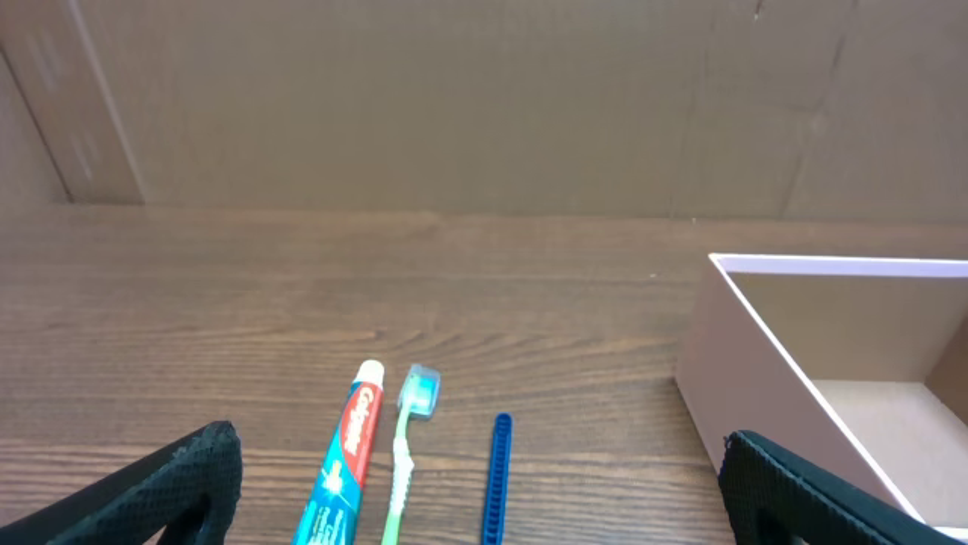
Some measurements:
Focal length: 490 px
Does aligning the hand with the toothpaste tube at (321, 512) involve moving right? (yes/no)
No.
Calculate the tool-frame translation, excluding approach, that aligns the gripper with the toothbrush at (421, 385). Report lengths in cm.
4.3 to the left; 14.2 down
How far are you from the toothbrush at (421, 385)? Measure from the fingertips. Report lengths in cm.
24.6
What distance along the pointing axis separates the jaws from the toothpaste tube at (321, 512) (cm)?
9.9
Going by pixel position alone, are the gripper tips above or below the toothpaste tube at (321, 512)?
Above.
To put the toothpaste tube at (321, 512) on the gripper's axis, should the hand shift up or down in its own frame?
down
